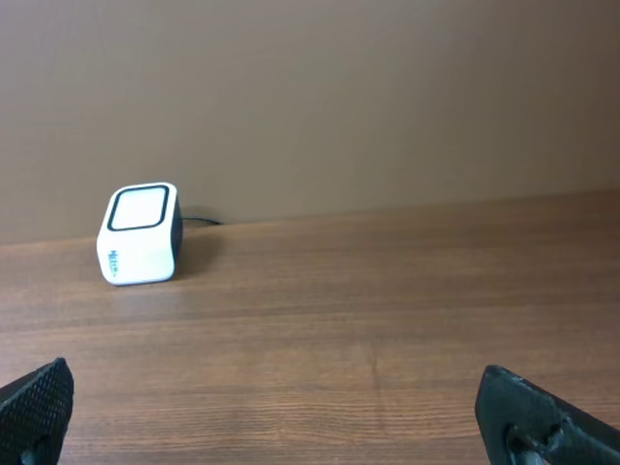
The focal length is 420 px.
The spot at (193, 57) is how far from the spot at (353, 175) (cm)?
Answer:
That's roughly 27.0 centimeters.
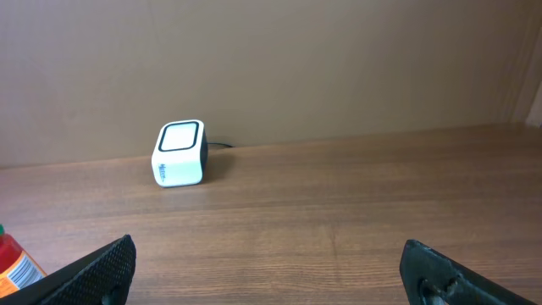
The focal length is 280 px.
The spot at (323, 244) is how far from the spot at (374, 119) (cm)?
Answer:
That's roughly 36.5 centimeters.
